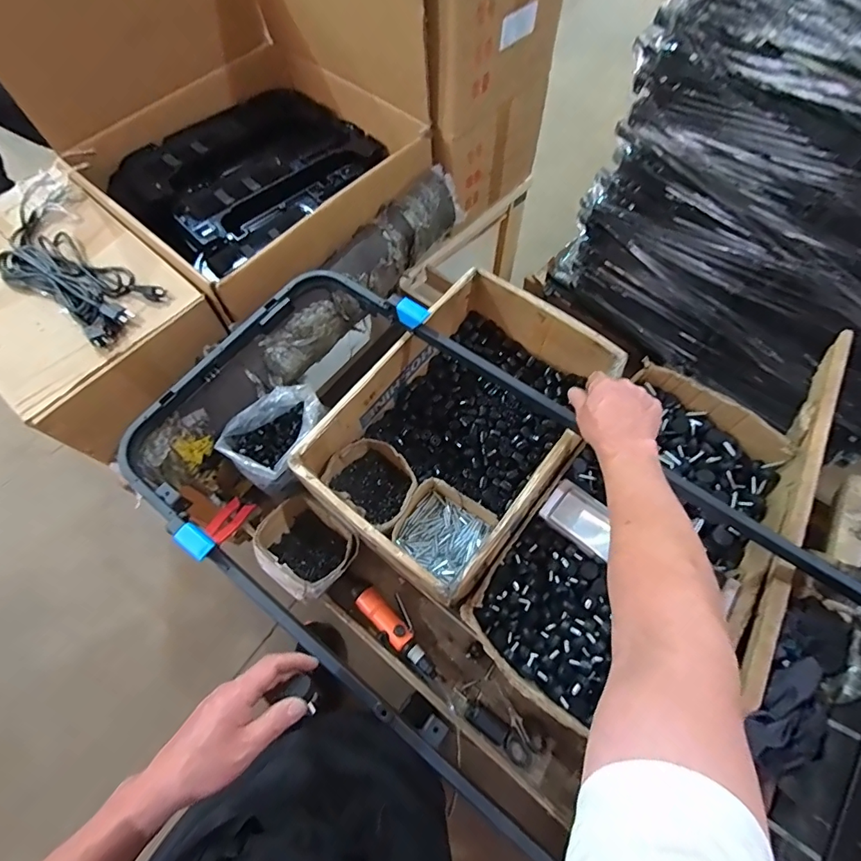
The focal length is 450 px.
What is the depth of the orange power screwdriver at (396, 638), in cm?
80.4
